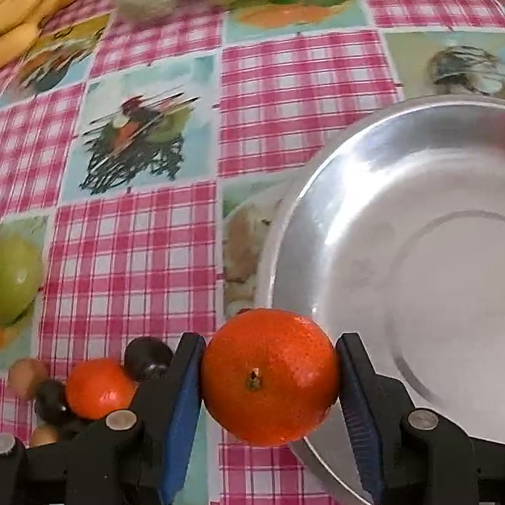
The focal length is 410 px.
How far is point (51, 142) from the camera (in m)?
0.29
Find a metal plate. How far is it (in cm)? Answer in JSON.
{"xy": [497, 267], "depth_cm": 19.9}
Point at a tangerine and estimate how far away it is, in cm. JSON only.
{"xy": [269, 366], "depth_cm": 10.0}
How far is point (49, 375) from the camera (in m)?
0.22
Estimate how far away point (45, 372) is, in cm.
20.7
